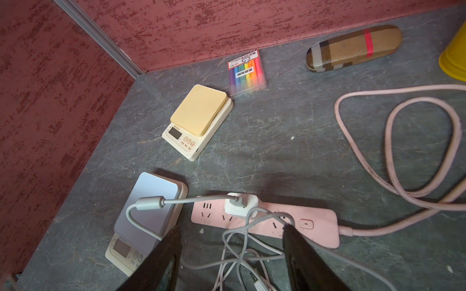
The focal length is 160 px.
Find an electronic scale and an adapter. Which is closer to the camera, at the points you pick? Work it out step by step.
Electronic scale: at (198, 117), depth ≈ 40.0 cm
Adapter: at (237, 208), depth ≈ 21.5 cm
Compare the depths: 21.5 < 40.0
Closer to the camera: adapter
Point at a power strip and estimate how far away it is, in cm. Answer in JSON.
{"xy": [314, 220], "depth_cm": 22.6}
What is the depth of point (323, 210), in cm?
22.8
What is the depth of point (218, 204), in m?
0.290
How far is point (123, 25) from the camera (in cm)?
56.4
